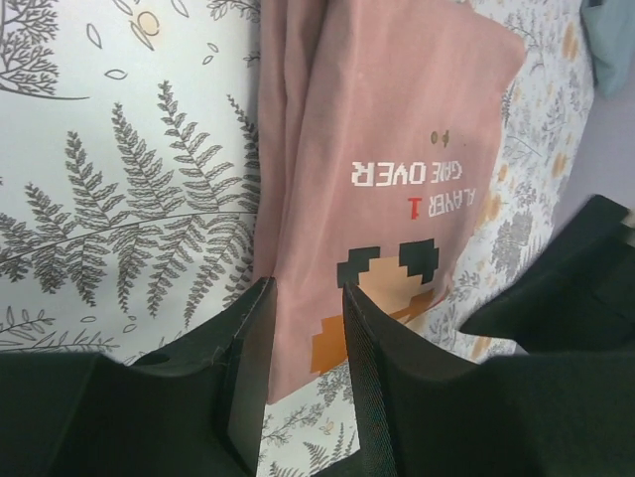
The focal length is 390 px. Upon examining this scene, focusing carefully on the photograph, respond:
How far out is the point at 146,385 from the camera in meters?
0.041

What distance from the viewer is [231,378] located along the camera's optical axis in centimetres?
7.0

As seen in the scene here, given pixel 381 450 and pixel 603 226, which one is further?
pixel 603 226

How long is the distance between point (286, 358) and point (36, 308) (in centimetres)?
10.7

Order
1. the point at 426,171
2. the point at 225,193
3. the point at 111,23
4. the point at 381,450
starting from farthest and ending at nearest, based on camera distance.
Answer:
the point at 426,171
the point at 225,193
the point at 111,23
the point at 381,450

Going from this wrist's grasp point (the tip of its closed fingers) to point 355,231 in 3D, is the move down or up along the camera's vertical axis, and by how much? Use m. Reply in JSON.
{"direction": "up", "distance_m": 0.024}

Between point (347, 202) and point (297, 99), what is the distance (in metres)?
0.059

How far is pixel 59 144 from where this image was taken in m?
0.123

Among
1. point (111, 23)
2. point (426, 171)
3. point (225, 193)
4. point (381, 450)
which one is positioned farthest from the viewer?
point (426, 171)

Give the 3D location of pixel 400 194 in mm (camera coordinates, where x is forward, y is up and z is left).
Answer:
(224, 27, -52)

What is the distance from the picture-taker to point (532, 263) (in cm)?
21.7

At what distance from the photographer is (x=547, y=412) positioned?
0.030 m

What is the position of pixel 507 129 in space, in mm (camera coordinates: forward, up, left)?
(401, 117, -205)

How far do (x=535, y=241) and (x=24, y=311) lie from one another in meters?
0.657

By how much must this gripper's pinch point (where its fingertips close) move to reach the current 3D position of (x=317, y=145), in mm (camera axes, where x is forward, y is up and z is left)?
(14, 58, -4)

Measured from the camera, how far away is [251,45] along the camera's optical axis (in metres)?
0.164

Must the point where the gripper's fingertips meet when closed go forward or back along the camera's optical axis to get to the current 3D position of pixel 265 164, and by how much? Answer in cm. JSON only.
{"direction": "forward", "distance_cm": 2.5}

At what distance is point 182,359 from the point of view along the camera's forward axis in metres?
0.075

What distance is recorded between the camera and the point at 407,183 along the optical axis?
226 millimetres

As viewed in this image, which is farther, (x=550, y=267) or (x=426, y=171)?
(x=426, y=171)

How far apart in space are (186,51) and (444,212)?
187 millimetres

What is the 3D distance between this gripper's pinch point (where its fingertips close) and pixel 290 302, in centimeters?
3.9

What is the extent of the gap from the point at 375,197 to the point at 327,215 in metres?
0.033

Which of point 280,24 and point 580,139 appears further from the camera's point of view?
point 580,139

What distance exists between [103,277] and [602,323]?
25.5 cm

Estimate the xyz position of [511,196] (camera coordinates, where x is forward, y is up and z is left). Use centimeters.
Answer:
(46.3, 5.5, -24.2)

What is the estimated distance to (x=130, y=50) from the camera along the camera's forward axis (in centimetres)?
13.1
